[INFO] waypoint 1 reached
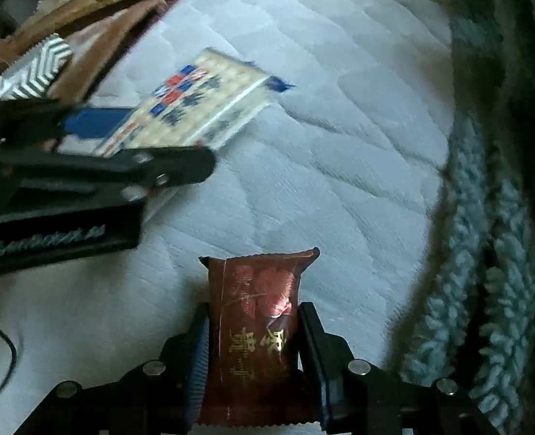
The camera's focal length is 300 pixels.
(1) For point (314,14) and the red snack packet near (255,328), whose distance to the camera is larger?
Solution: point (314,14)
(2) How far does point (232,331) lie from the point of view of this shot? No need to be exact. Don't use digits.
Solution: ten centimetres
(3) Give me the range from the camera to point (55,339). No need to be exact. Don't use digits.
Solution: sixteen centimetres
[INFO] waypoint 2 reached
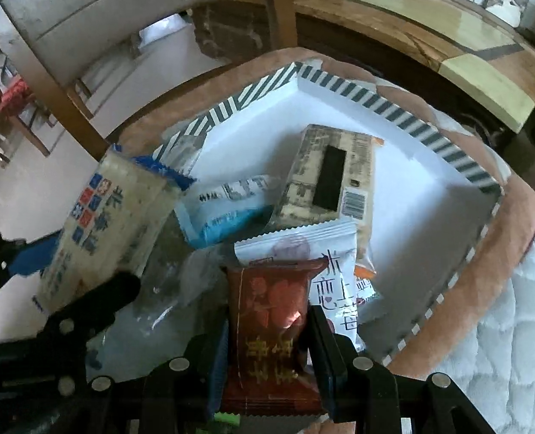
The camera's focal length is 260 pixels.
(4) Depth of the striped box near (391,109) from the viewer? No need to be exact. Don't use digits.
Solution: nineteen centimetres
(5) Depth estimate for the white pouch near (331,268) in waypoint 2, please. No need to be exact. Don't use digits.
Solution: thirteen centimetres
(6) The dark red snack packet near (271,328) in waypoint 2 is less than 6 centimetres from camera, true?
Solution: no
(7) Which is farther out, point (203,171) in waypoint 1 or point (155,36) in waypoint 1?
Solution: point (155,36) in waypoint 1
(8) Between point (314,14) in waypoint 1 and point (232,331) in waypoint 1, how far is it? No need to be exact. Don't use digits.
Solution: thirty centimetres
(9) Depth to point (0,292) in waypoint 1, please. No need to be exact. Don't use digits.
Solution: twenty centimetres
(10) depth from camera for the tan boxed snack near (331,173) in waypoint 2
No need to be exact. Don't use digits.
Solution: seventeen centimetres
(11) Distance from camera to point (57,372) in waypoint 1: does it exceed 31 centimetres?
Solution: no
